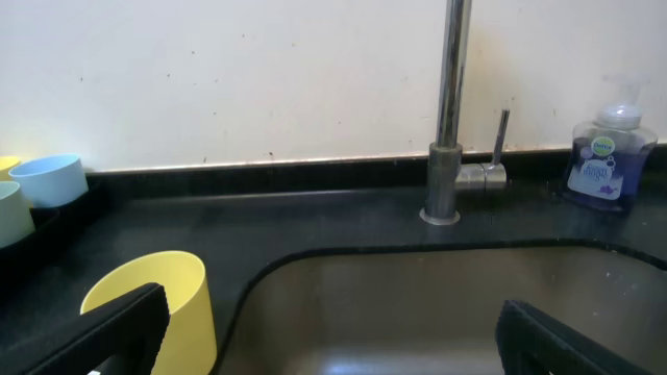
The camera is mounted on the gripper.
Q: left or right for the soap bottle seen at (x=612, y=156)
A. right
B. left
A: A
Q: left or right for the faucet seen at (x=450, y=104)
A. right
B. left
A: A
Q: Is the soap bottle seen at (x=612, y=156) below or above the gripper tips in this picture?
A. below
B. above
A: B
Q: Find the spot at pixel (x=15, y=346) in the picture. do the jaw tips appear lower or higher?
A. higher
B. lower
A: A
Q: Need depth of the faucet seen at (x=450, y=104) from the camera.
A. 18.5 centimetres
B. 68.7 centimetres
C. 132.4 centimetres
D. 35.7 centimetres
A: D
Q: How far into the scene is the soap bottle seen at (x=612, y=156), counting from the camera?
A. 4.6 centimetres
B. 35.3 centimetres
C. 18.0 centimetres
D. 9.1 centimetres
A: B
